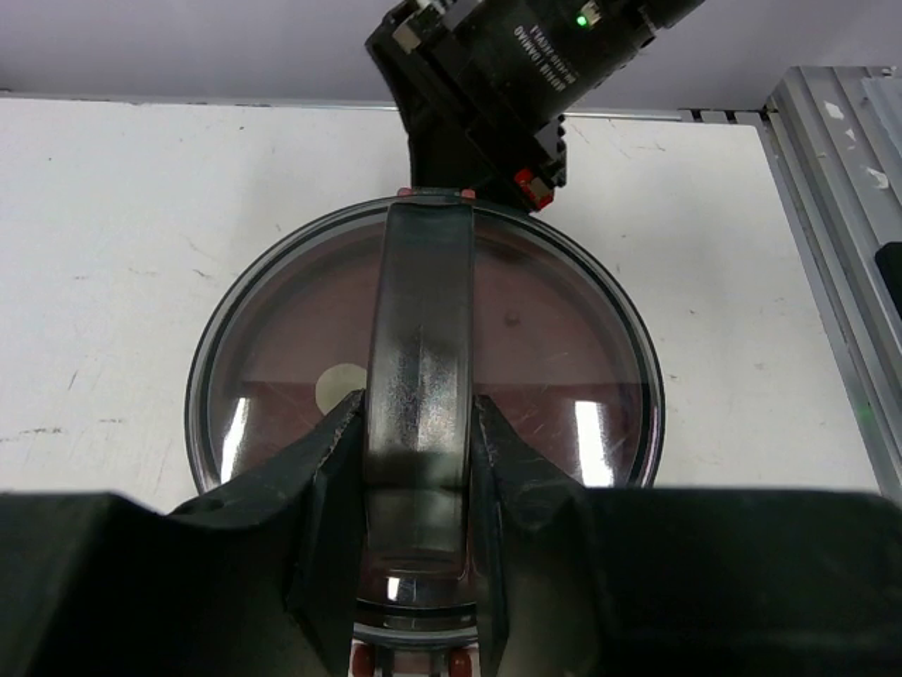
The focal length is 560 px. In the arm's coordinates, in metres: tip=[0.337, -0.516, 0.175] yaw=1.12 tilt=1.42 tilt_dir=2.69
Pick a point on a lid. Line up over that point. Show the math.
Lid: pixel (565, 363)
Going straight down, the gripper lands at: (420, 405)
Offset right in the image ≈ 0.044 m
Offset up in the image ≈ 0.021 m
Image right, in the arm's axes = (cos(yaw), sin(yaw)) = (cos(1.12), sin(1.12)) = (0.436, 0.900)
Image up, in the arm's axes = (-sin(yaw), cos(yaw)) = (-0.900, 0.436)
Move = offset right × image right + offset up × image up = 0.044 × (0.436, 0.900) + 0.021 × (-0.900, 0.436) = (0.000, 0.049) m
New position = tip + move = (0.337, -0.516) + (0.000, 0.049) = (0.337, -0.467) m
Length of the move = √(0.000² + 0.049²) = 0.049 m
Already lined up (within 0.02 m)? 0.049 ≥ 0.02, so no
